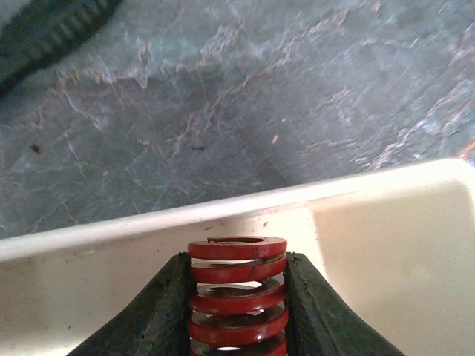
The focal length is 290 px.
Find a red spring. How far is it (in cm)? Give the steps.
Location: (238, 319)
Edges: (191, 296), (285, 296)
Span in pixels = 285 - 191 = 94 px
Actual span ≈ 2.6 cm
Distance from the camera = focal length * actual span / span in pixels = 290 * 2.6 / 94 = 8.0 cm
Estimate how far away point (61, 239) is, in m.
0.11
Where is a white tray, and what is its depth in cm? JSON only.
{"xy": [416, 226], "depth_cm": 7.7}
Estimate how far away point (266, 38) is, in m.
0.14
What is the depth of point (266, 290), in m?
0.08
